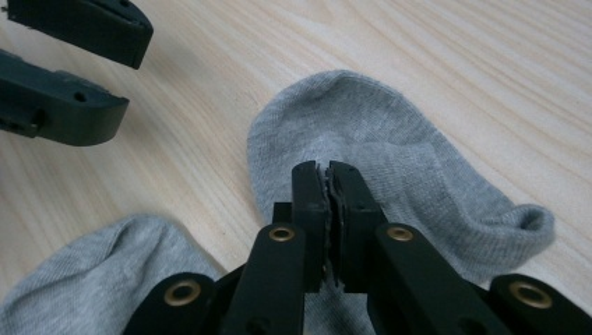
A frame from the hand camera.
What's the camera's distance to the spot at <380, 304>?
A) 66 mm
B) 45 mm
A)
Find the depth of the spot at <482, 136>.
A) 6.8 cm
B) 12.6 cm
B)
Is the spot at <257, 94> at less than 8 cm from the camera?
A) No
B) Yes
A)
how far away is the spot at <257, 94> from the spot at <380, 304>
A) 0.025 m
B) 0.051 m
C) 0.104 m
C)
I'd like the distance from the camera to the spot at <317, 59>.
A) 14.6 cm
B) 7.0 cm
A)
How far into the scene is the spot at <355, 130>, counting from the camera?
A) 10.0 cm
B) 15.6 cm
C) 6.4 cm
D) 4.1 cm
A)
